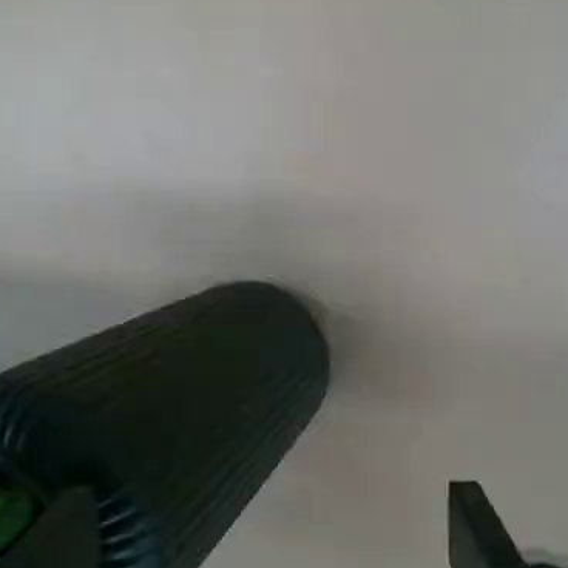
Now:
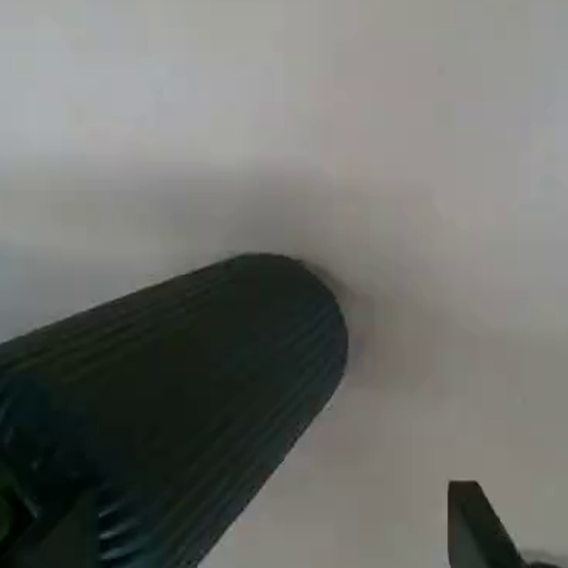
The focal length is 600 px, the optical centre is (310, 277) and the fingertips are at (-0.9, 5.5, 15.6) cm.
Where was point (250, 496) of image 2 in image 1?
[248, 499]
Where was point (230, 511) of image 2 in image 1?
[229, 516]
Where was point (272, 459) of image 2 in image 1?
[267, 465]
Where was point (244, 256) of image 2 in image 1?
[232, 285]
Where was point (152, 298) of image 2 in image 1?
[153, 323]
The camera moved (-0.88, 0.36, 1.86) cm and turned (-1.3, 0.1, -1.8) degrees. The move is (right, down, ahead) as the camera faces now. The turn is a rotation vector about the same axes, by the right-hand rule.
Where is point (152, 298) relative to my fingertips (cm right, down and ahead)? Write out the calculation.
In image 1: (153, 323)
Lens distortion: small
With the camera's turn undone = (153, 323) rotated by (1.3, -0.1, 1.8) degrees = (151, 304)
Shift in y = 304 - 298 = 6 px, too small to triangulate
Depth ≈ 22.5 cm
Right of the camera = (x - centre x) × depth / focal length = (152 - 310) × 22.5 / 600 = -5.9 cm
Down from the camera = (y - centre y) × depth / focal length = (298 - 277) × 22.5 / 600 = 0.8 cm
Offset = (right, down, depth) - fingertips = (-5.9, 0.8, 22.5) - (-0.9, 5.5, 15.6) = (-5.0, -4.7, 6.9) cm
Between the fingers? no
